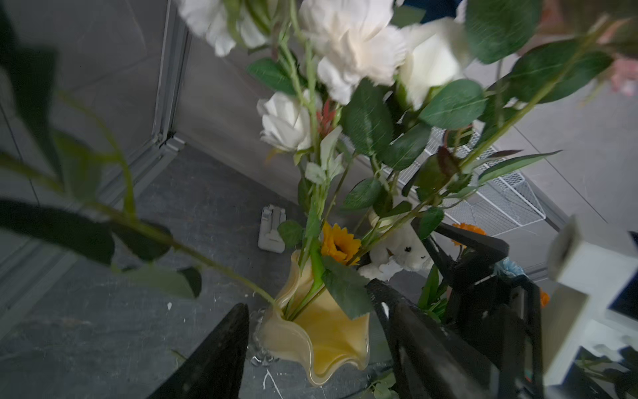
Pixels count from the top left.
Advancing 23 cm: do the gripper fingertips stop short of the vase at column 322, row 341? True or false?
False.
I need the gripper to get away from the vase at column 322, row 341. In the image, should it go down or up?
Up.
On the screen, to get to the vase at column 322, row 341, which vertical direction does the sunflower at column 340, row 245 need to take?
Down.
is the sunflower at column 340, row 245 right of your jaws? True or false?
True.
